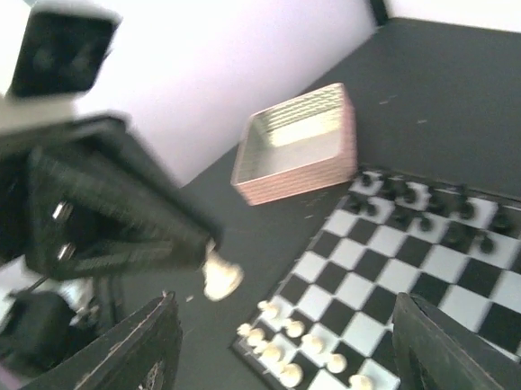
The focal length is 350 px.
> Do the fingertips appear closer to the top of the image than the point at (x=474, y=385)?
yes
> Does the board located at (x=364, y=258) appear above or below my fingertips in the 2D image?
above
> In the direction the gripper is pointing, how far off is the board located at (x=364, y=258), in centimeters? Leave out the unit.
23.6
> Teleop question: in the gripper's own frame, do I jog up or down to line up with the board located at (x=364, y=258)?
down
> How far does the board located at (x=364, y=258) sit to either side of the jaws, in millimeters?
87 to the right
